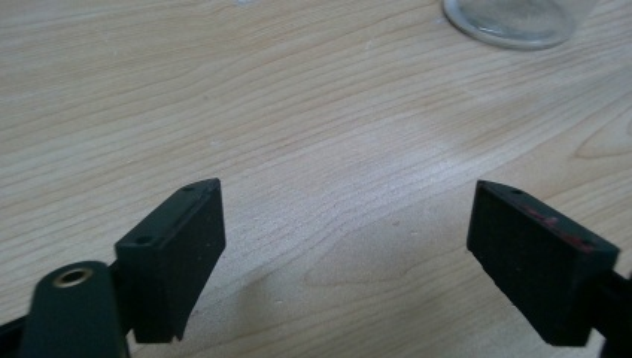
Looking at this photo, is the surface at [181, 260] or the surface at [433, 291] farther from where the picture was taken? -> The surface at [433, 291]
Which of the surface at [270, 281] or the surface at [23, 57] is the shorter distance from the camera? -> The surface at [270, 281]
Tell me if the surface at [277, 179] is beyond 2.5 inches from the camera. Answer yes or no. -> Yes
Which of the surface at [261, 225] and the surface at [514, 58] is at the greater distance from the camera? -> The surface at [514, 58]
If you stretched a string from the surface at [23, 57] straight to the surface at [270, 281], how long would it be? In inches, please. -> 7.8 inches
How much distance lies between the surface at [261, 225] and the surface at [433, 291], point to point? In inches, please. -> 2.6 inches
